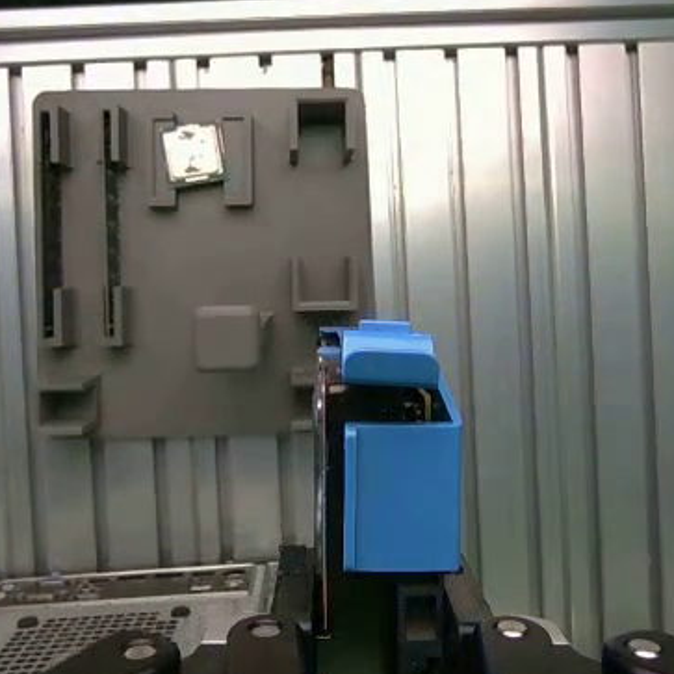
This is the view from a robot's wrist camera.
### Does the small silver chip at (192, 145) need a smaller clear spot on the shelf than the grey parts tray at (195, 262) before the robot sets it down?
Yes

### After setting the jaws for the grey parts tray at (195, 262) and then reaching for the small silver chip at (192, 145), is the jaw gap too wide or too narrow?
Too wide

### Would turning the camera right swing it toward or away from the grey parts tray at (195, 262)?
Away from

